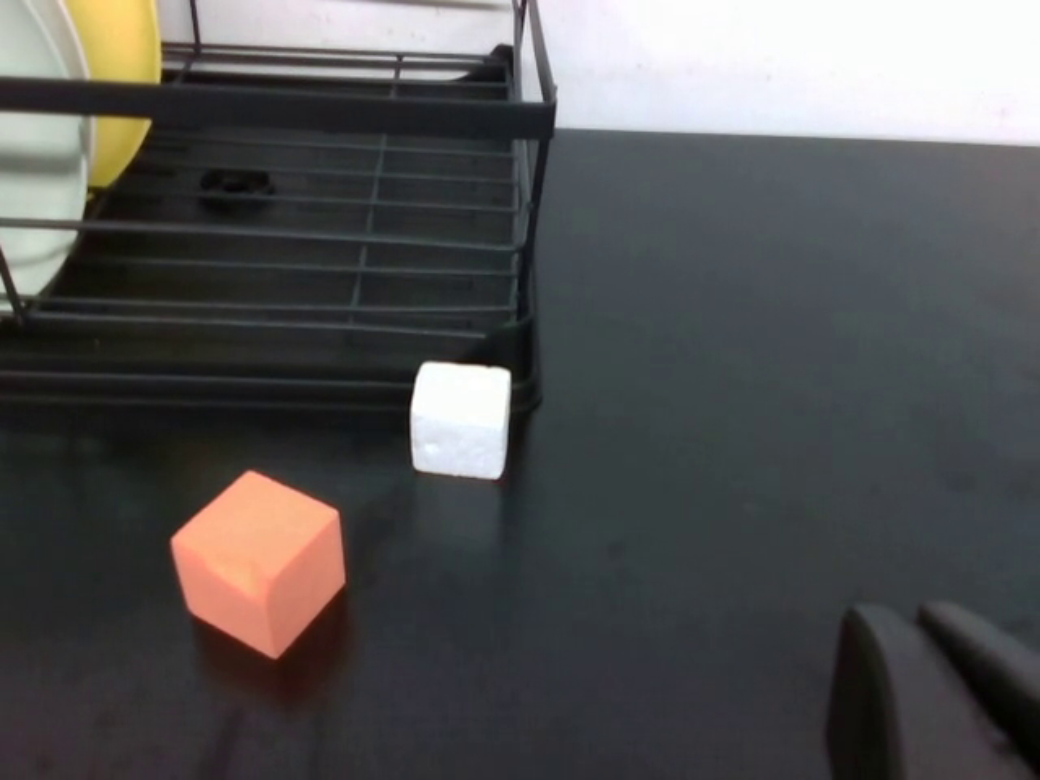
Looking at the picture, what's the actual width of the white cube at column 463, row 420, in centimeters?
3.2 cm.
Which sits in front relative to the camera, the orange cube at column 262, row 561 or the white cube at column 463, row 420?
The orange cube.
